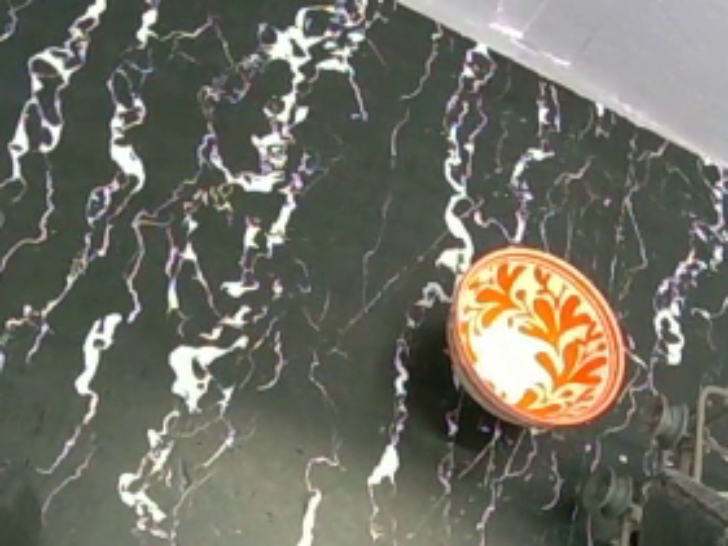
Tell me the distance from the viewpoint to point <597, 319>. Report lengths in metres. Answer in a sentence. The range from the camera to point <597, 319> is 0.631 metres.
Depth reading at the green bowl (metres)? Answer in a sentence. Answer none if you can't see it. none
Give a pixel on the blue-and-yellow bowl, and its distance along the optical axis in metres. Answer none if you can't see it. none
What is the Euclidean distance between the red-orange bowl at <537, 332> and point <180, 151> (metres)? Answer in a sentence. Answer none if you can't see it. The direct distance between the red-orange bowl at <537, 332> and point <180, 151> works out to 0.251 metres.
